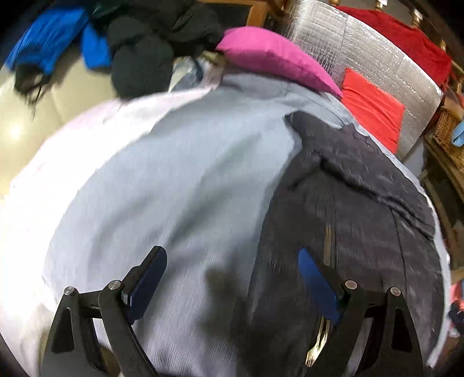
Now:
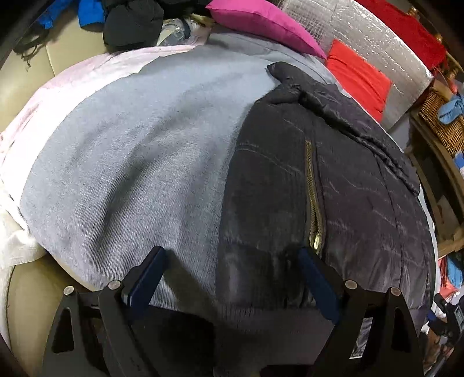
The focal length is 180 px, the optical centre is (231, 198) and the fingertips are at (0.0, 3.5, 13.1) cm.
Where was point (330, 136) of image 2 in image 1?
[350, 206]
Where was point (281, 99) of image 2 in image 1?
[302, 174]
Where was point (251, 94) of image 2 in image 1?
[272, 164]
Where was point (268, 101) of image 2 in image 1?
[289, 188]
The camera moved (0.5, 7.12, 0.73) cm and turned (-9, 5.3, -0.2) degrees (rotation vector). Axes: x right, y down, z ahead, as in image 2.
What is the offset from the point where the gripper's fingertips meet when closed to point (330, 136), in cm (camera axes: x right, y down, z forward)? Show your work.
Match in image 1: (350, 206)
Lens distortion: too large to triangulate
Depth ≈ 23.3 cm
Right of the camera ≈ 15.0 cm
Down from the camera ≈ -9.5 cm
From the fingertips = (right, down, depth) - fingertips = (15.0, -9.5, 23.3) - (0.0, 3.5, 13.1) = (15.0, -13.0, 10.2) cm
Between the fingers? no
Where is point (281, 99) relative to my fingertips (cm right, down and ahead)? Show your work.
Match in image 1: (302, 174)
Lens distortion: too large to triangulate
Depth ≈ 23.4 cm
Right of the camera ≈ 7.4 cm
Down from the camera ≈ -14.8 cm
From the fingertips = (right, down, depth) - fingertips = (7.4, -14.8, 23.4) - (0.0, 3.5, 13.1) = (7.4, -18.3, 10.3) cm
Between the fingers? no
